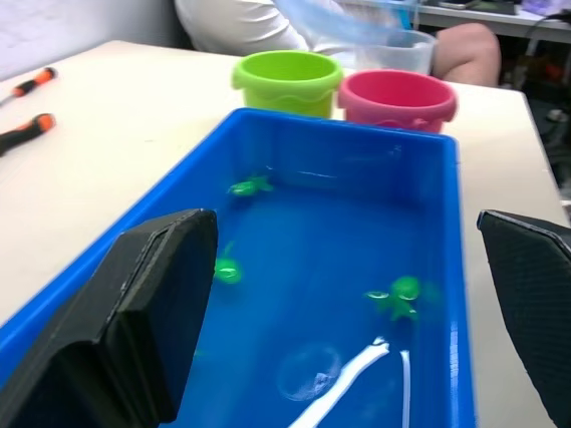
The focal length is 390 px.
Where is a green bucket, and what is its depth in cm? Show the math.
Location: (268, 87)
Opposite edges: (233, 73), (336, 88)
Span in the image = √((336 - 233)² + (88 - 73)²) = 104 px
Actual span ≈ 10.2 cm
Depth = focal length × actual span / span in the image = 390 × 10.2 / 104 = 38.2 cm
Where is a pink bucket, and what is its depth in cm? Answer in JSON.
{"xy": [377, 90], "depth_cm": 41.7}
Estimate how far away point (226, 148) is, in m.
0.317
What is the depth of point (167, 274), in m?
0.065
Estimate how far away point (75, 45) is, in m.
0.693
